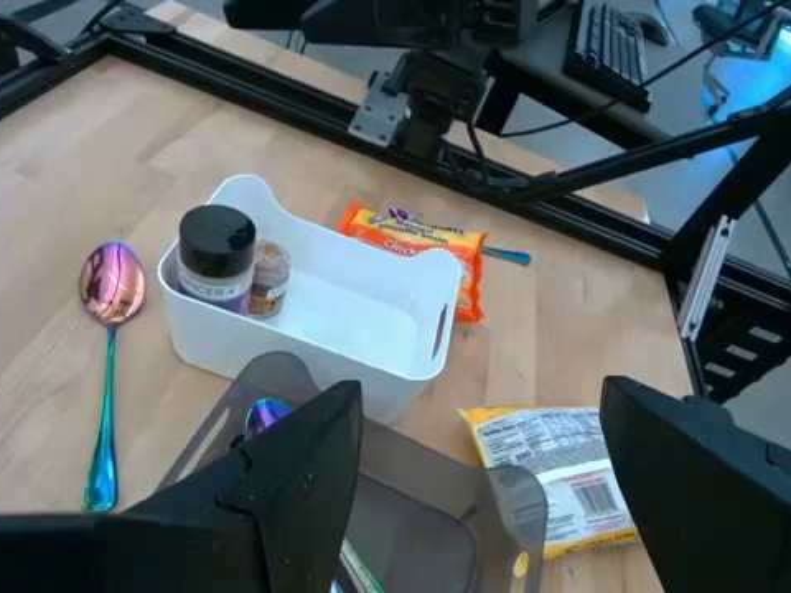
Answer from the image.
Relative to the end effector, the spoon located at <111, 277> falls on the left.
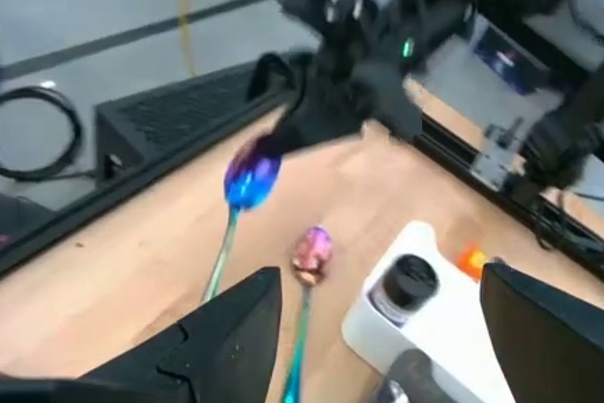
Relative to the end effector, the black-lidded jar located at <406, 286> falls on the right.
